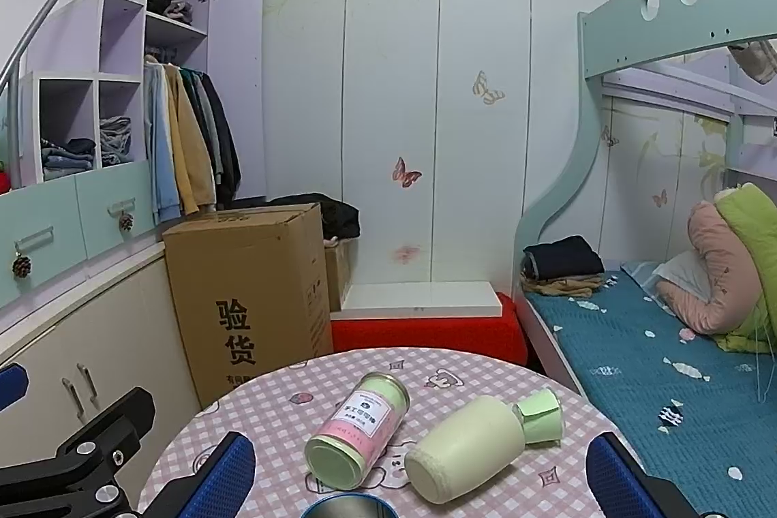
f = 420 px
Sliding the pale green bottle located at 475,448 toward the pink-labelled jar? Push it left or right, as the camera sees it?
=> left
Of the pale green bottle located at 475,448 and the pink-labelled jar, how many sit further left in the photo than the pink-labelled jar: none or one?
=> none
